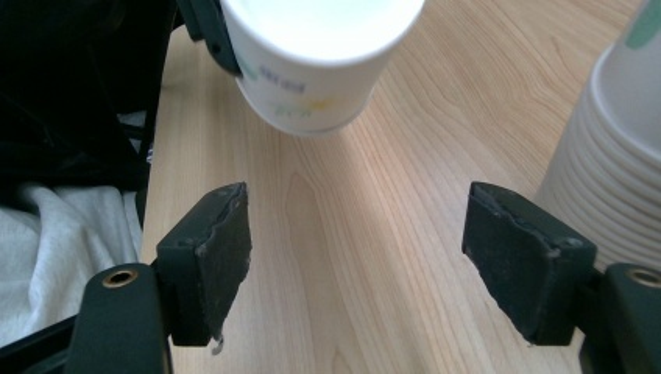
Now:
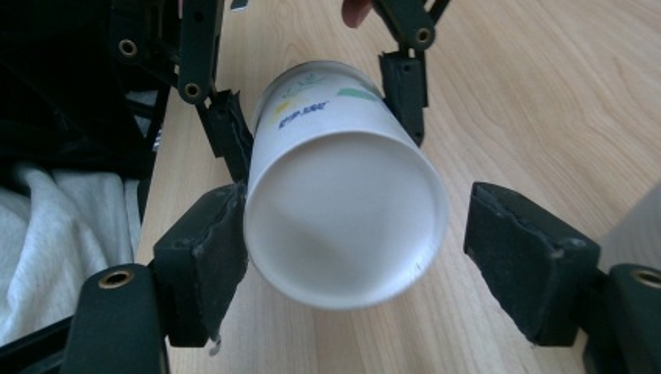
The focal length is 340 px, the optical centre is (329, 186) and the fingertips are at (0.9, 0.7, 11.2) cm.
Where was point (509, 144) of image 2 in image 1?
[465, 120]
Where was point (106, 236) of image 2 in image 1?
[110, 242]
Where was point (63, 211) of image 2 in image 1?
[71, 219]
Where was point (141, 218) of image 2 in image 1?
[141, 224]
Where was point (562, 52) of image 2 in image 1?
[508, 36]
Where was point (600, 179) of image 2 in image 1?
[543, 142]
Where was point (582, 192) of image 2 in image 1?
[528, 154]
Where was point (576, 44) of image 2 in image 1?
[519, 29]
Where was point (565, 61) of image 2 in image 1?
[511, 44]
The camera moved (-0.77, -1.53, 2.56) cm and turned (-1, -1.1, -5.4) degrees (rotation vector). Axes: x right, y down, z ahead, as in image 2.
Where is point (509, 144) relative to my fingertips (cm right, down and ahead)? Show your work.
Same point in image 1: (465, 120)
Lens distortion: small
Corrected for the turn = (465, 120) rotated by (1, 1.1, 5.4) degrees = (479, 127)
Parallax in x = 479 - 509 = -30 px
Pixels from centre = 479 - 329 = 150 px
Depth = (focal length * move right - pixels from centre * move ahead) / parallax = (340 * (-0.77) - 150 * 2.56) / (-30) = (-261.8 - 384) / (-30) = -645.8 / (-30) = 21.5 cm
Right of the camera = (x - centre x) * depth / focal length = (509 - 329) * 21.5 / 340 = 11.4 cm
Down from the camera = (y - centre y) * depth / focal length = (144 - 186) * 21.5 / 340 = -2.7 cm
Offset = (right, down, depth) - fingertips = (11.4, -2.7, 21.5) - (0.9, 0.7, 11.2) = (10.5, -3.4, 10.3) cm
Between the fingers? no
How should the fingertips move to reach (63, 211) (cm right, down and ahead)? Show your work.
Same point in image 1: (71, 219)
Lens distortion: small
Corrected for the turn = (71, 219) rotated by (1, 1.1, 5.4) degrees = (80, 189)
Parallax in y = 189 - 211 = -22 px
Pixels from centre = 189 - 186 = 3 px
Depth = (focal length * move down - pixels from centre * move ahead) / parallax = (340 * (-1.53) - 3 * 2.56) / (-22) = (-520.2 - 7.68) / (-22) = -527.88 / (-22) = 24.0 cm
Right of the camera: about -19.0 cm
Down from the camera: about 1.8 cm
Offset = (right, down, depth) - fingertips = (-19.0, 1.8, 24.0) - (0.9, 0.7, 11.2) = (-19.9, 1.1, 12.8) cm
Between the fingers? no
